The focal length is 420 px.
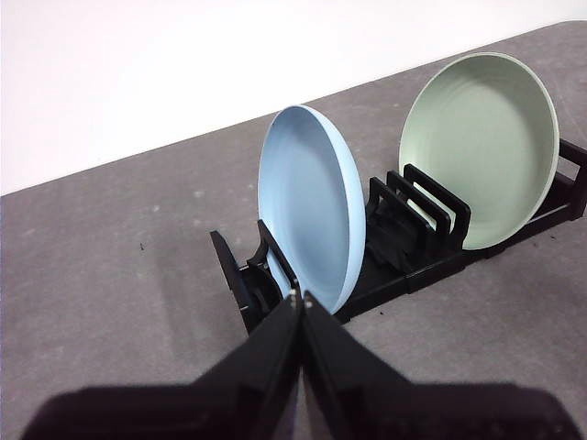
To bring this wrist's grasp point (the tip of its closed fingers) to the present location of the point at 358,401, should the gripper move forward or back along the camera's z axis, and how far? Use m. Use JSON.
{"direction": "back", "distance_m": 0.073}

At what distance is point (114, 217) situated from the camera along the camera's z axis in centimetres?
61.2

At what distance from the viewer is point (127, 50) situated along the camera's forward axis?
0.679 metres

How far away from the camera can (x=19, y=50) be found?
62.2 centimetres

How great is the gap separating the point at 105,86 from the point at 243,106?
0.240m

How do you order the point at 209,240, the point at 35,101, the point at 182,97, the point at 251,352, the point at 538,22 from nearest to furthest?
the point at 251,352, the point at 209,240, the point at 35,101, the point at 182,97, the point at 538,22

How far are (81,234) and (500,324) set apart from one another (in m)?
0.542

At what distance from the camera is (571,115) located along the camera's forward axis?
625 mm

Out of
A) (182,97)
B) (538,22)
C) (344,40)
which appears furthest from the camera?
(538,22)

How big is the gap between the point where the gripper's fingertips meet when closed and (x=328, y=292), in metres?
0.253

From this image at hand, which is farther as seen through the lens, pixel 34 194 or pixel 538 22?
pixel 538 22

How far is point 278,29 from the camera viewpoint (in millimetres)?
753

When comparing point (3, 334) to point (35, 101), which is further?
point (35, 101)

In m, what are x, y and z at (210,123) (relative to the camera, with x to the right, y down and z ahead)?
(-0.171, -0.186, 0.793)

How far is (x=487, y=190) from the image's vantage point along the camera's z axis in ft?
1.445

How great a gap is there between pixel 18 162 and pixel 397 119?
0.636 meters

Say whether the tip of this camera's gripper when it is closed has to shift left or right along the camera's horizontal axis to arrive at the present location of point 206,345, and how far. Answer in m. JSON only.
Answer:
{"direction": "left", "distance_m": 0.093}

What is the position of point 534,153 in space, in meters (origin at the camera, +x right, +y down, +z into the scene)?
(0.223, -0.064, 0.401)

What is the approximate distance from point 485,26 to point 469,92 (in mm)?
562

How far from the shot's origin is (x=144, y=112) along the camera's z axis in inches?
29.01

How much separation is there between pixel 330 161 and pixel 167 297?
0.820ft

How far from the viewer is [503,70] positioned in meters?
0.417

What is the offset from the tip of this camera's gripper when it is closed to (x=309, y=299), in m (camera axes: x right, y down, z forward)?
(0.003, -0.004, -0.010)

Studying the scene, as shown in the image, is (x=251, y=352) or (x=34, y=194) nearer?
(x=251, y=352)

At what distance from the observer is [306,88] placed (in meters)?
0.830

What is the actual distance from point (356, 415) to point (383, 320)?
0.361m

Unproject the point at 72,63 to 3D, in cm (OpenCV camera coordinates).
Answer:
(-35.8, -24.7, 65.8)
